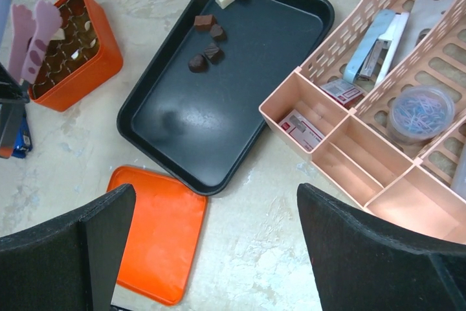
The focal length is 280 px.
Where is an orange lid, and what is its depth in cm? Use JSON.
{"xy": [169, 207], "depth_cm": 45.2}
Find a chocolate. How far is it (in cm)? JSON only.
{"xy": [198, 65], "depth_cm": 46.8}
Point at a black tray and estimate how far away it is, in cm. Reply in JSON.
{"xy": [191, 120], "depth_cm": 47.0}
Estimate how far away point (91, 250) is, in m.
0.10
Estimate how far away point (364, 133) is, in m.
0.31
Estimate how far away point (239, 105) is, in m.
0.45
